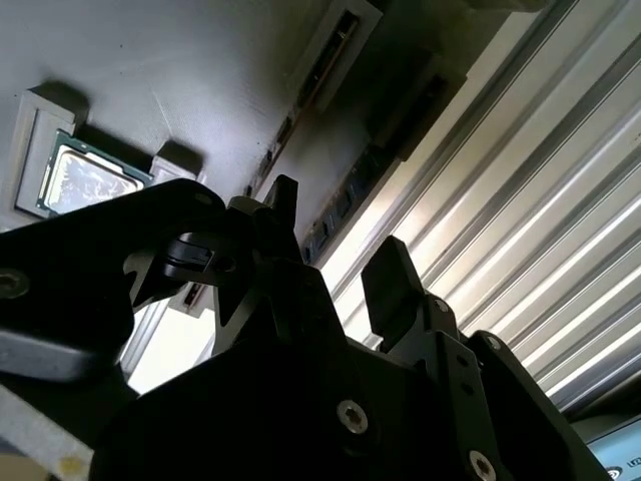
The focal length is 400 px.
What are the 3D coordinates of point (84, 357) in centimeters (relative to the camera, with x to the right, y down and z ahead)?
(-3.7, 1.9, 6.2)

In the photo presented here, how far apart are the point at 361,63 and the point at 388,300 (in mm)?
89

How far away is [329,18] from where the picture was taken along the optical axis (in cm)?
12.2

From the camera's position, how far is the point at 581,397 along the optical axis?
27.6 cm

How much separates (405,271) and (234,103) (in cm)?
9.1

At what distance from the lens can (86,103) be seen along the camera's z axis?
15.1 cm

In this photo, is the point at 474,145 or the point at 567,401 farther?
the point at 567,401

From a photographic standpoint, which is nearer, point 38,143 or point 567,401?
point 38,143

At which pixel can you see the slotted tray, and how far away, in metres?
[201,70], 0.147 metres

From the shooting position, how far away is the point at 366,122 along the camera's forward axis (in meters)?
0.161

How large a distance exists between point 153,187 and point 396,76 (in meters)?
0.101

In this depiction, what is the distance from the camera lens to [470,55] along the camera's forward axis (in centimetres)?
15.1

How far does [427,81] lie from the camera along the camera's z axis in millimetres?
132

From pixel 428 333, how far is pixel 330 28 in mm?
95

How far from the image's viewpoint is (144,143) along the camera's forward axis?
0.161 m

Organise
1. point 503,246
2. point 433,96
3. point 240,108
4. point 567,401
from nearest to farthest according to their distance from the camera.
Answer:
1. point 433,96
2. point 240,108
3. point 503,246
4. point 567,401

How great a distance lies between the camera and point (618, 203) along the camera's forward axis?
0.194m

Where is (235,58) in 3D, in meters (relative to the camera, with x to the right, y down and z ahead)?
(-0.031, -0.067, 0.146)
